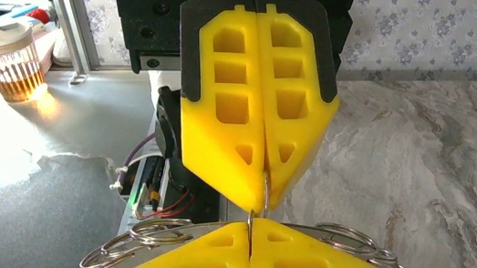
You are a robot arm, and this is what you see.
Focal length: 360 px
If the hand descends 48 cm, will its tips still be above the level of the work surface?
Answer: nope
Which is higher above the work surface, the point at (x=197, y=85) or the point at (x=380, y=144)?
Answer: point at (x=197, y=85)
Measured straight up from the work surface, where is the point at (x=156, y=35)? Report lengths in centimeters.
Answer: 30.7
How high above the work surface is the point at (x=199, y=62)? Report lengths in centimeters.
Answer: 31.8
